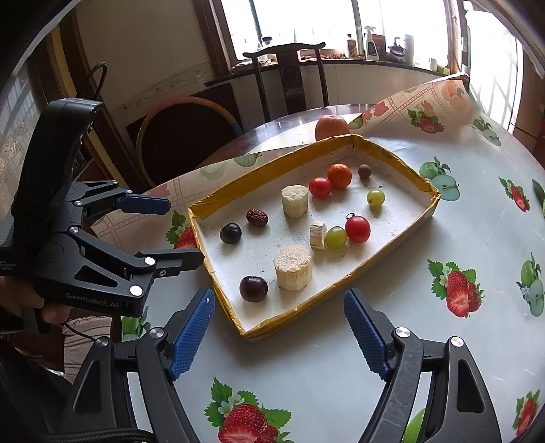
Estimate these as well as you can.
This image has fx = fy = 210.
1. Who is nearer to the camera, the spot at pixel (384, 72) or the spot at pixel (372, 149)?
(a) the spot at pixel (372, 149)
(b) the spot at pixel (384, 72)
(a) the spot at pixel (372, 149)
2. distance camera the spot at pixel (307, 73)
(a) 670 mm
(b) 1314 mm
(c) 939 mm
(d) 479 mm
(c) 939 mm
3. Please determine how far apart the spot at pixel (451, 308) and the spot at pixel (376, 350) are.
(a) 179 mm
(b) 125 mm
(a) 179 mm
